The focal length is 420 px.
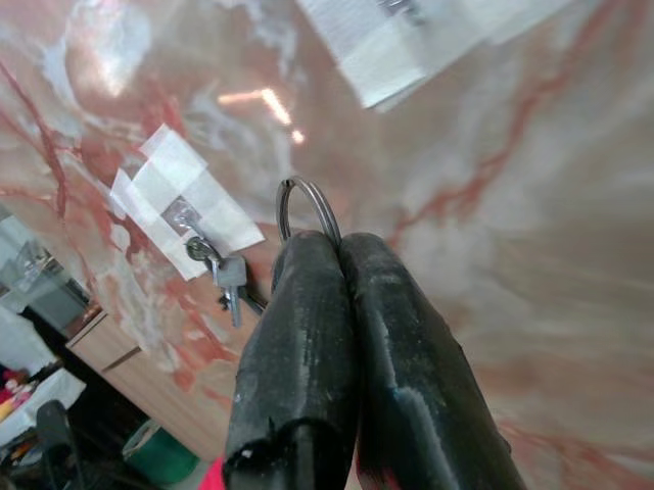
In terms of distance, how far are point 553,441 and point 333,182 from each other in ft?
0.73

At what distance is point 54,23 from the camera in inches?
11.16

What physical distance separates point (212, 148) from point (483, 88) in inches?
6.75

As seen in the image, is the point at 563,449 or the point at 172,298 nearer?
the point at 563,449

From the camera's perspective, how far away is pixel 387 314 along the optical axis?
0.06m

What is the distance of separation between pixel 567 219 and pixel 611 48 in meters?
0.08

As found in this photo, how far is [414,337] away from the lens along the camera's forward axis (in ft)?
0.20

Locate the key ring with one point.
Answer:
(307,208)

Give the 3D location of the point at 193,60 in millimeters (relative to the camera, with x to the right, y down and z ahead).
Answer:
(-79, -108, 248)

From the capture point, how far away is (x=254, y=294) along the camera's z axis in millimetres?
319

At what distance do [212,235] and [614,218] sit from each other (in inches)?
9.91

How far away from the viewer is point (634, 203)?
183 mm

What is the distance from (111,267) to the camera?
0.39 meters

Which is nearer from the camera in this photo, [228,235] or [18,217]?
[228,235]

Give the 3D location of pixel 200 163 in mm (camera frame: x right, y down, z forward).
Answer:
(-85, -52, 283)

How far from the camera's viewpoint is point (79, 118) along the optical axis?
0.32m

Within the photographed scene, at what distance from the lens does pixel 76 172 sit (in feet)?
1.14

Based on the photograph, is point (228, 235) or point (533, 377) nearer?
point (533, 377)
